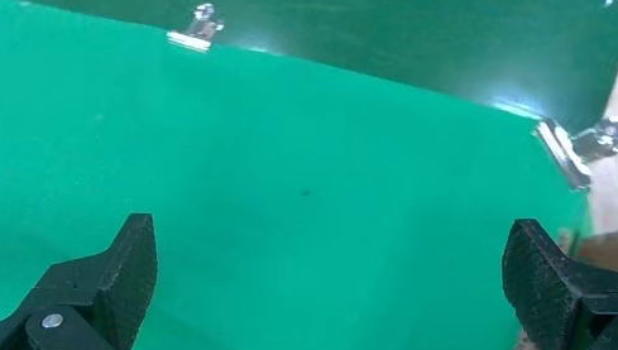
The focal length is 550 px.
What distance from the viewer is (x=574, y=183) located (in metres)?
0.495

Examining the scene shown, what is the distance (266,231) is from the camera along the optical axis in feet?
1.977

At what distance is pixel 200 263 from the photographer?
2.041 ft

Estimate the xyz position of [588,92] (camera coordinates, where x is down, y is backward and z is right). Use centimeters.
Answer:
(-7.9, -54.2, 27.1)

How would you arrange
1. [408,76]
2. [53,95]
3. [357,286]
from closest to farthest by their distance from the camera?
[357,286], [408,76], [53,95]

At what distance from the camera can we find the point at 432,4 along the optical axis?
69.5 centimetres

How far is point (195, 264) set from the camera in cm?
62.4

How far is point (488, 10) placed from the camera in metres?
0.637

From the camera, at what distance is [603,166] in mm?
496

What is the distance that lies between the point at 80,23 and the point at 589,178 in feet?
2.427

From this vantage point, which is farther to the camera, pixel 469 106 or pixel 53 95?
pixel 53 95

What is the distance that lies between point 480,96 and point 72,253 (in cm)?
53.6

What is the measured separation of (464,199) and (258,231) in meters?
0.222

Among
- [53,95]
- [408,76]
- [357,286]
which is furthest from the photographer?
[53,95]

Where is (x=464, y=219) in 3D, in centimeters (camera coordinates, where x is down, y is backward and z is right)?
(4.2, -52.3, 14.7)

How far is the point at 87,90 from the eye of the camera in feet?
2.607

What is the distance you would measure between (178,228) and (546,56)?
446mm

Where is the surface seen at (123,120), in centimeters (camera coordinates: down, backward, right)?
(-7.3, -74.5, -25.2)

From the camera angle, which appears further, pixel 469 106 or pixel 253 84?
pixel 253 84

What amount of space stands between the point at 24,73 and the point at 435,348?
745 mm

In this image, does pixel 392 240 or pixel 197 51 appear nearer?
pixel 392 240

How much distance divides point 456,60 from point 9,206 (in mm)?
641

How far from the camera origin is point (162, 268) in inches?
25.21
